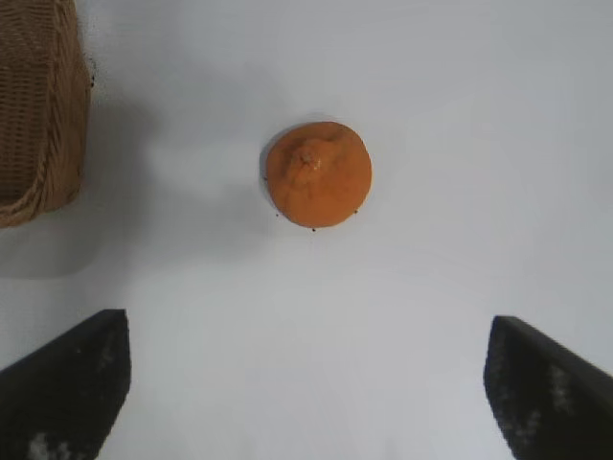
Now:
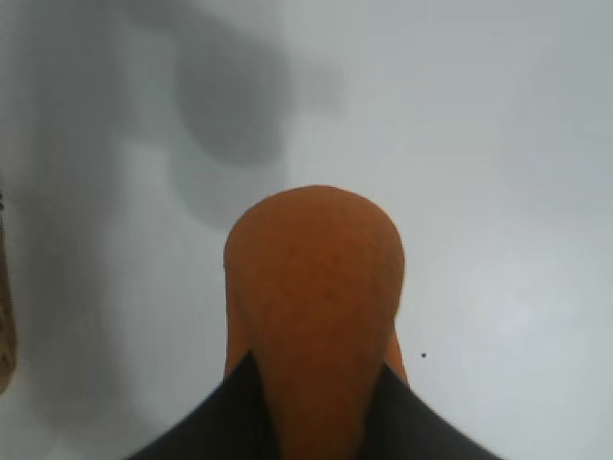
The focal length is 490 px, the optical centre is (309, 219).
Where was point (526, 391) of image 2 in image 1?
[445, 195]
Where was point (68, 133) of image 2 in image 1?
[131, 28]
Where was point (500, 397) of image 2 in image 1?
[427, 200]
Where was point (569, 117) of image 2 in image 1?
[455, 14]
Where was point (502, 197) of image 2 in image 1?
[419, 64]
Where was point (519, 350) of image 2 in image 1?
[438, 165]
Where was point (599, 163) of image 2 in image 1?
[477, 40]
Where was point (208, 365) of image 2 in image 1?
[215, 190]
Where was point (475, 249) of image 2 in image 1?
[404, 98]
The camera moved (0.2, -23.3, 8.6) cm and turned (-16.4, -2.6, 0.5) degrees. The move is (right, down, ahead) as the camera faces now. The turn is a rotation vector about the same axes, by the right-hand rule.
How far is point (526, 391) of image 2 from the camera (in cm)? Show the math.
In image 1: (445, 195)
Lens distortion: small
With the camera's turn undone = (445, 195) rotated by (16.4, 2.6, -0.5) degrees = (477, 45)
Disparity in y = 45 - 391 = -346 px
Pixels from centre = 45 - 219 = -174 px
Depth = (focal length * move down - pixels from centre * move ahead) / disparity = (490 * (-23.3) - (-174) * 8.6) / (-346) = (-11417 - (-1496.4)) / (-346) = -9920.6 / (-346) = 28.7 cm
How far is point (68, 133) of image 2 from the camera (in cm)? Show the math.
In image 1: (131, 28)
Lens distortion: small
With the camera's turn undone = (131, 28) rotated by (16.4, 2.6, -0.5) degrees = (125, -152)
Disparity in y = -152 - 133 = -285 px
Pixels from centre = -152 - 219 = -371 px
Depth = (focal length * move down - pixels from centre * move ahead) / disparity = (490 * (-23.3) - (-371) * 8.6) / (-285) = (-11417 - (-3190.6)) / (-285) = -8226.4 / (-285) = 28.9 cm
